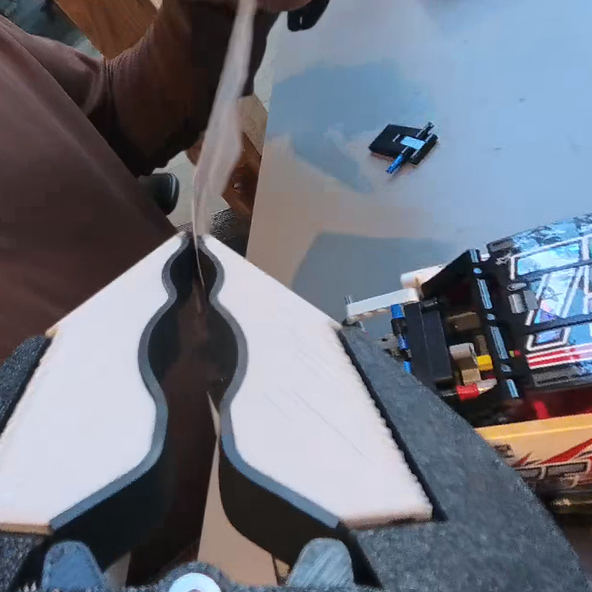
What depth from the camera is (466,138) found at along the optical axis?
1.240 ft

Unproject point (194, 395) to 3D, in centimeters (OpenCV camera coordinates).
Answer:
(-8.3, 7.8, 37.6)

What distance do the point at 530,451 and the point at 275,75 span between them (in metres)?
0.461

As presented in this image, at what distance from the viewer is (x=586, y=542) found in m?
0.235

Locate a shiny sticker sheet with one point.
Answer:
[231,83]

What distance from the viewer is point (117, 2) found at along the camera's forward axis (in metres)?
0.955

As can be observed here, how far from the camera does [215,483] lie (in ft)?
1.042

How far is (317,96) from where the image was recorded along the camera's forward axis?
19.24 inches

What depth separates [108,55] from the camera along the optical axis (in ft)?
3.427

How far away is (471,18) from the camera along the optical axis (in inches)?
17.42

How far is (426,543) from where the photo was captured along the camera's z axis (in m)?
0.067

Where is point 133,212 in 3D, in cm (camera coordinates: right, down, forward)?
(-14.3, -7.2, 40.1)
